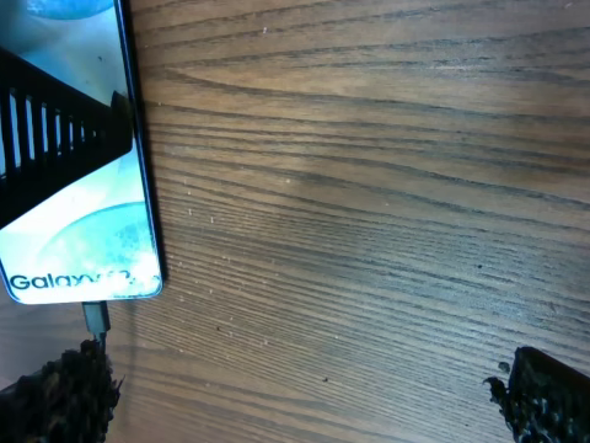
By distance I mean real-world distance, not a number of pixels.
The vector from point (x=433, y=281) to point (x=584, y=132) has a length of 7.0 cm.
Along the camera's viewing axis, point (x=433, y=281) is 15.0 cm out.
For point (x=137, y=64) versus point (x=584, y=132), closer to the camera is point (x=584, y=132).
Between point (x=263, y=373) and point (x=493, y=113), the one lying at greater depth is point (x=263, y=373).
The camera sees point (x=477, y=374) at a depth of 15.7 cm.
